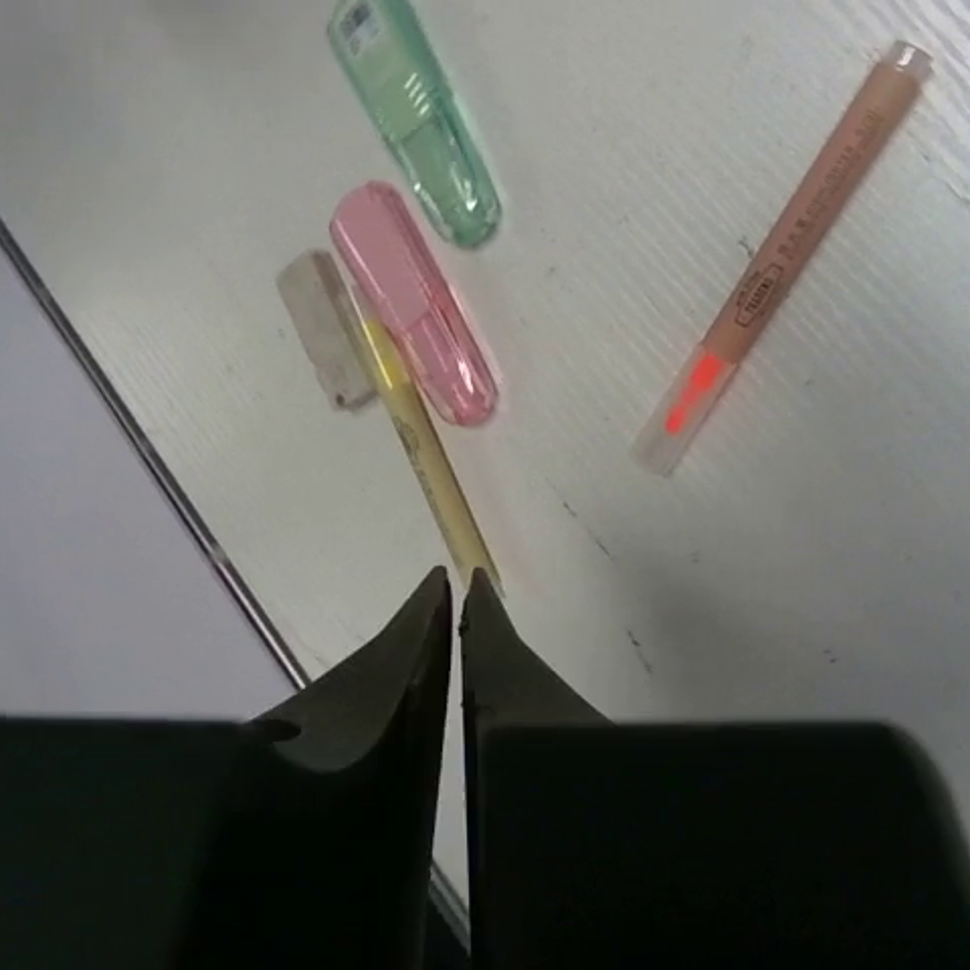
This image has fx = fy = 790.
The width of the translucent pink cap seen at column 380, row 243 is 2.4 cm.
At full length, the translucent pink cap seen at column 380, row 243 measures close to 8.6 cm.
